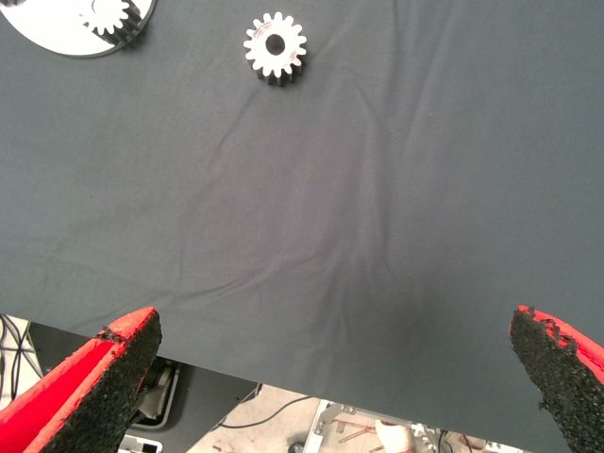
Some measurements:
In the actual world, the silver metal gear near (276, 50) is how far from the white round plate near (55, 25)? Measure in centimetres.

19.1 centimeters

